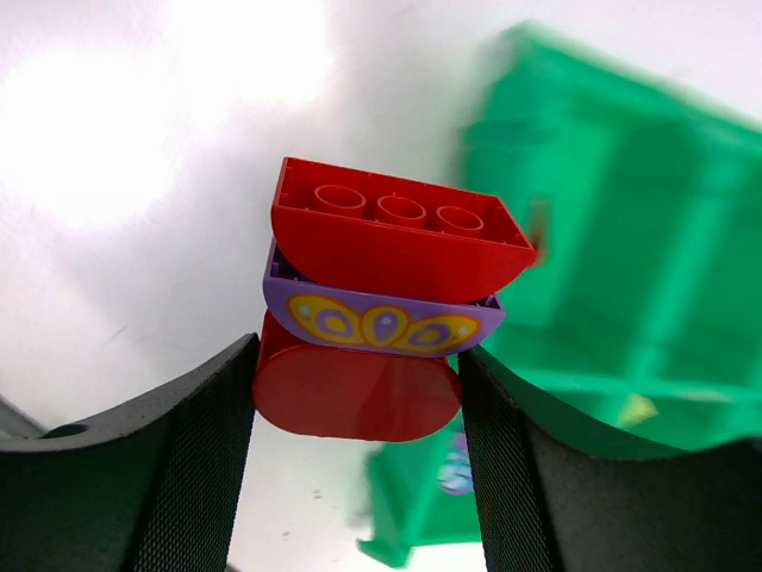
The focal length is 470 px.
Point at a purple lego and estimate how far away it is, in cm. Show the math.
Position in the image: (324, 316)
Edges: (263, 285), (484, 339)
Size in pixels = sqrt((484 - 263)^2 + (339 - 285)^2) = 228 px
Actual size ≈ 5.7 cm
Distance = focal length * actual size / size in pixels = 470 * 5.7 / 228 = 11.8 cm
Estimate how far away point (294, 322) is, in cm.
11.2
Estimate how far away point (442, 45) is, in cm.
27.8
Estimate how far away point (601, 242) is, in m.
0.30
